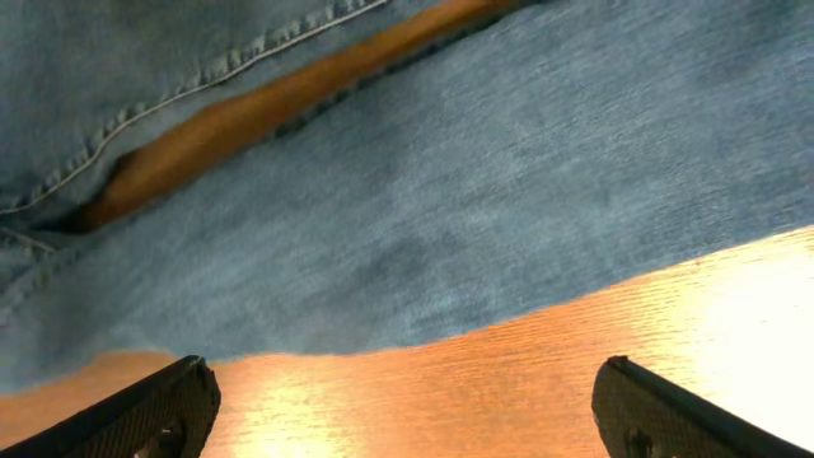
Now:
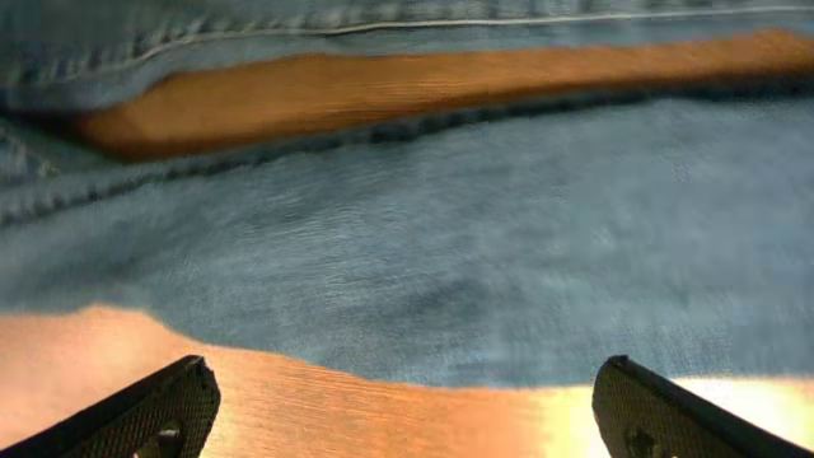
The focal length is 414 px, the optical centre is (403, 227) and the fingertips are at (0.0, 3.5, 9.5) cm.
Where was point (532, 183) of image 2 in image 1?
[423, 133]
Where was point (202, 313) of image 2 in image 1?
[192, 334]
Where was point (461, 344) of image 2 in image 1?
[413, 300]
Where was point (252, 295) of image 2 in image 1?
[227, 306]
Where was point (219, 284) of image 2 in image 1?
[195, 302]
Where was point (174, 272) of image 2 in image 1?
[153, 302]
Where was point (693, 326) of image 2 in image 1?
[622, 221]
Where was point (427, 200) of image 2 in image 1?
[339, 175]
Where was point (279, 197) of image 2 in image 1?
[213, 211]
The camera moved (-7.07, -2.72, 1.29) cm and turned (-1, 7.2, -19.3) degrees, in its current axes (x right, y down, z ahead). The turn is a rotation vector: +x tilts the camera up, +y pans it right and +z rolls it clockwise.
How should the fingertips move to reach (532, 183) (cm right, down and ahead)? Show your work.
Match in image 1: (423, 133)
Lens distortion: small
With the camera's turn undone = (423, 133) rotated by (1, -7.2, 19.3) degrees = (403, 129)
Parallax in x = 403 - 532 = -129 px
Pixels from centre = 403 - 403 = 0 px
Depth = (focal length * move right - pixels from centre * move ahead) / parallax = (414 * (-7.07) - 0 * 1.29) / (-129) = (-2926.98 - 0) / (-129) = -2926.98 / (-129) = 22.7 cm
Right of the camera = (x - centre x) * depth / focal length = (532 - 403) * 22.7 / 414 = 7.1 cm
Down from the camera = (y - centre y) * depth / focal length = (183 - 227) * 22.7 / 414 = -2.4 cm
Offset = (right, down, depth) - fingertips = (7.1, -2.4, 22.7) - (0.0, 3.5, 9.5) = (7.1, -5.9, 13.2) cm
Between the fingers? no
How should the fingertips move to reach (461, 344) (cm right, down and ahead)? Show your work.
Match in image 1: (413, 300)
Lens distortion: small
With the camera's turn undone = (413, 300) rotated by (1, -7.2, 19.3) degrees = (338, 284)
Parallax in x = 338 - 461 = -123 px
Pixels from centre = 338 - 403 = -65 px
Depth = (focal length * move right - pixels from centre * move ahead) / parallax = (414 * (-7.07) - (-65) * 1.29) / (-123) = (-2926.98 - (-83.85)) / (-123) = -2843.13 / (-123) = 23.1 cm
Right of the camera = (x - centre x) * depth / focal length = (461 - 403) * 23.1 / 414 = 3.2 cm
Down from the camera = (y - centre y) * depth / focal length = (344 - 227) * 23.1 / 414 = 6.5 cm
Offset = (right, down, depth) - fingertips = (3.2, 6.5, 23.1) - (0.0, 3.5, 9.5) = (3.2, 3.0, 13.6) cm
Between the fingers? no
